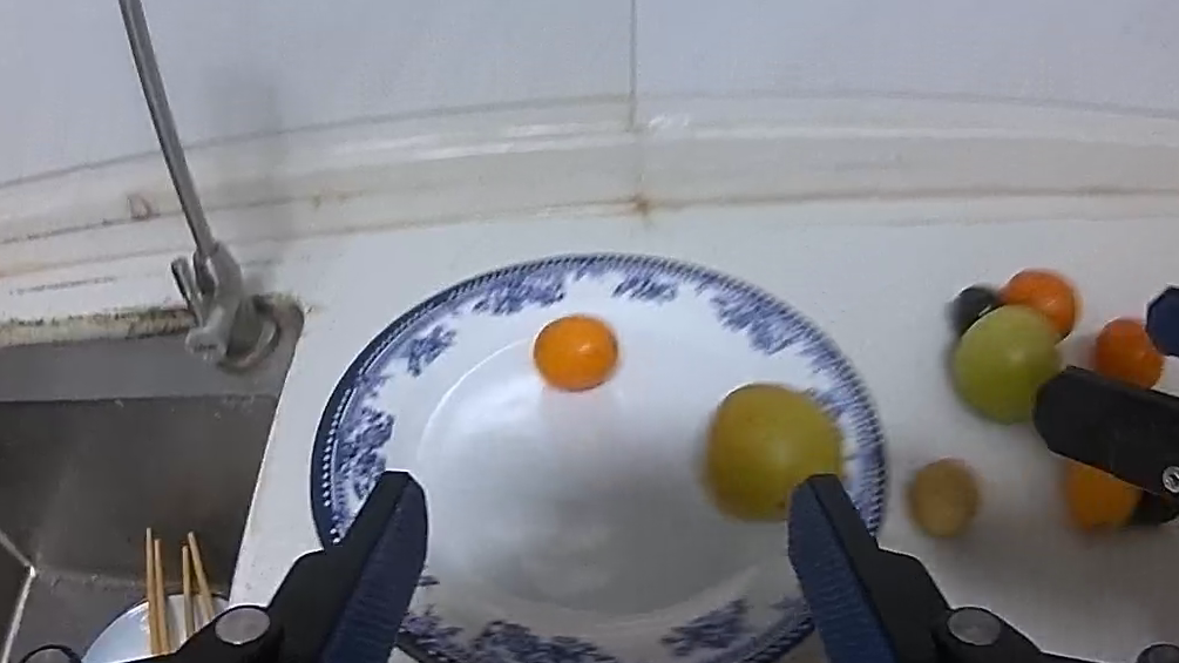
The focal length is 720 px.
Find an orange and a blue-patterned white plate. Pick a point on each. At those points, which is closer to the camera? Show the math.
Orange: at (573, 349), depth ≈ 29.2 cm
Blue-patterned white plate: at (587, 577), depth ≈ 23.3 cm
Compare the depths: 23.3 < 29.2
Closer: blue-patterned white plate
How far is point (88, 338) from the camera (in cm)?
35.3
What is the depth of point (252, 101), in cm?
36.1
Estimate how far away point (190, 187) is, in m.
0.290
